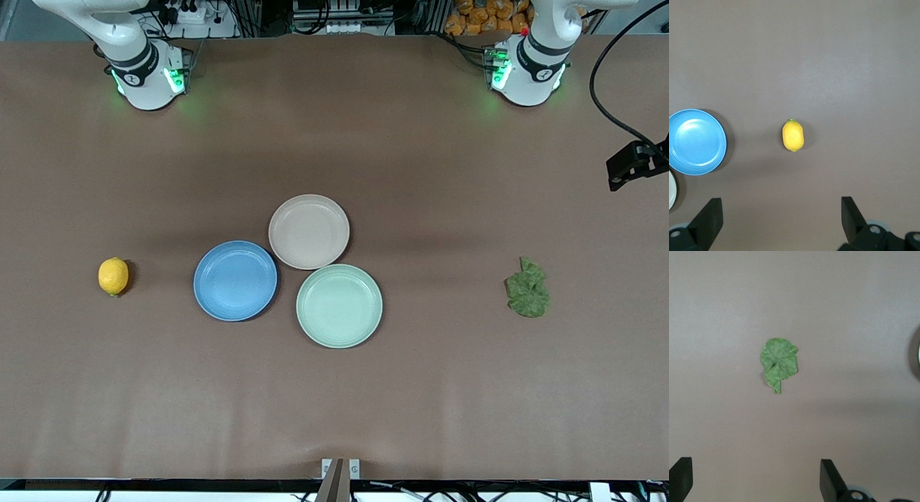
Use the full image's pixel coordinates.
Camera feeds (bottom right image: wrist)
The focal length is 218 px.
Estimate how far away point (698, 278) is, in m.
0.559
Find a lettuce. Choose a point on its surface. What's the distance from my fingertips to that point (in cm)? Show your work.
Where the fingertips would meet: pixel (757, 469), depth ≈ 16.4 cm
Lettuce: pixel (779, 361), depth ≈ 57.9 cm
Forward = object depth − fingertip depth = 57.9 − 16.4 = 41.5 cm
Right of the fingertips ≈ 3.3 cm
Down from the fingertips ≈ -13.2 cm
Straight-line distance = √(forward² + right² + down²) = √(41.5² + 3.3² + (-13.2)²) = 43.7 cm
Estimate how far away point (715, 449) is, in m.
0.644
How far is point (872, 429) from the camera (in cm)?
60.4
